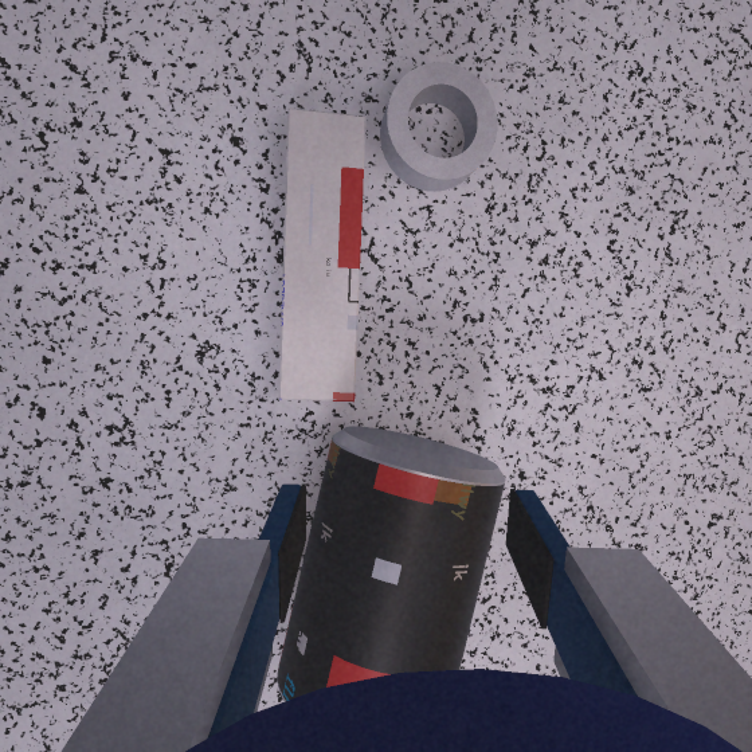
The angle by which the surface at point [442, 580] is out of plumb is 74°.
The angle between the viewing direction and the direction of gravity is 9°.
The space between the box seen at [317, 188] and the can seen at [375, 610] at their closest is 11mm.
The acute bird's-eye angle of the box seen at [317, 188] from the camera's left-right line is 88°.
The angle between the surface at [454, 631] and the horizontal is 36°.
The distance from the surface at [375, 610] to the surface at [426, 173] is 181mm.
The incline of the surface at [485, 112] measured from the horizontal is 0°.
